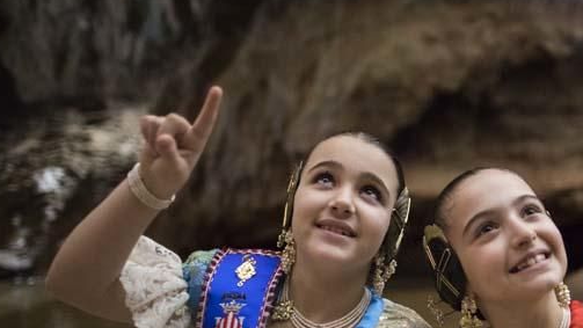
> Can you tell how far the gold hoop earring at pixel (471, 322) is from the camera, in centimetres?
105.9 cm
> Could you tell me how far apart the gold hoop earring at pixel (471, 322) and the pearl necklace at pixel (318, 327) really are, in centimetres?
19.7 cm
